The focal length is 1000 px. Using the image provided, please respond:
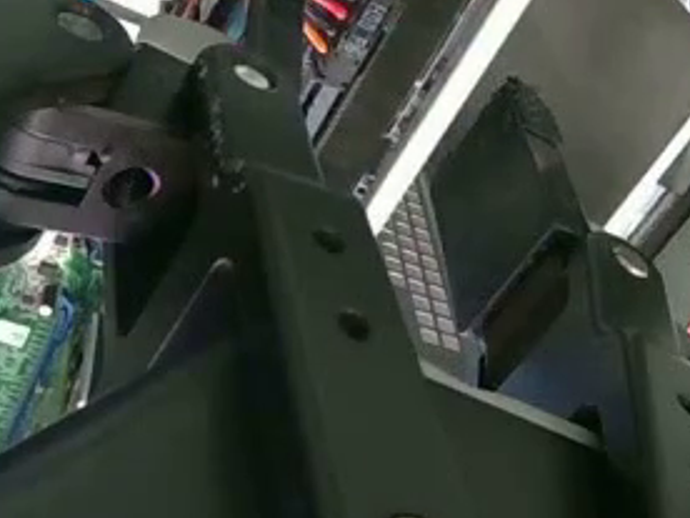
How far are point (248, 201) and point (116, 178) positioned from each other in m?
0.027

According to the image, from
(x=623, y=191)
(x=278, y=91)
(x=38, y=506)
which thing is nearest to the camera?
(x=38, y=506)

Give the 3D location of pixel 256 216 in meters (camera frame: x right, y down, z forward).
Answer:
(-0.008, -0.004, 0.089)

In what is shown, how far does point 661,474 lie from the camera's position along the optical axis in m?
0.084

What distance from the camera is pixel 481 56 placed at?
0.185m

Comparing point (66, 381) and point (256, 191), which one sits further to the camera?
point (66, 381)

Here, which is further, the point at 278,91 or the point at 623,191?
the point at 623,191

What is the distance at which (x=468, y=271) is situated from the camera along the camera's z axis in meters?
0.136

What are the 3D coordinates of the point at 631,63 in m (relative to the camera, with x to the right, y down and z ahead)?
(0.069, -0.047, 0.238)

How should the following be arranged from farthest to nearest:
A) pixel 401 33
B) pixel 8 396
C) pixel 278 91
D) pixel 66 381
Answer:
pixel 8 396 > pixel 66 381 > pixel 401 33 > pixel 278 91

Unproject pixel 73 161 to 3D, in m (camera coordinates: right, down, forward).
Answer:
(-0.030, -0.011, 0.107)

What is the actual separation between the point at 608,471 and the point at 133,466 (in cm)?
4.3

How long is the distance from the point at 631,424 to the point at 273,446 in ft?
0.114

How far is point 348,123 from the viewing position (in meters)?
0.194

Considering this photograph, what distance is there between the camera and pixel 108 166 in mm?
104

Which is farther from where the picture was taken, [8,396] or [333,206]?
[8,396]

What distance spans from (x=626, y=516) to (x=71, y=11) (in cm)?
7.4

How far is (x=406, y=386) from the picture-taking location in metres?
0.078

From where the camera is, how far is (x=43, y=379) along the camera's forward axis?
0.395 m

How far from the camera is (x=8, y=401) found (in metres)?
0.429

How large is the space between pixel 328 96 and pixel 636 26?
0.313 ft

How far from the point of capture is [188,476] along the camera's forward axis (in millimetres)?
71

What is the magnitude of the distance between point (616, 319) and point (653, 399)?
1.8 cm
